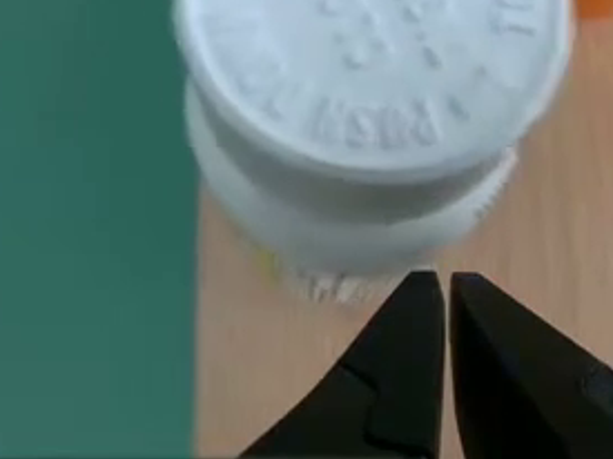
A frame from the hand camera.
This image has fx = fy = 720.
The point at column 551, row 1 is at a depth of 8 centimetres.
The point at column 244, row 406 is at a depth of 16 centimetres.
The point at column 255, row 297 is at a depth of 17 centimetres.
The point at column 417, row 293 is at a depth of 10 centimetres.
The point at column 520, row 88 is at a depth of 7 centimetres.
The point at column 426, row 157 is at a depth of 7 centimetres.
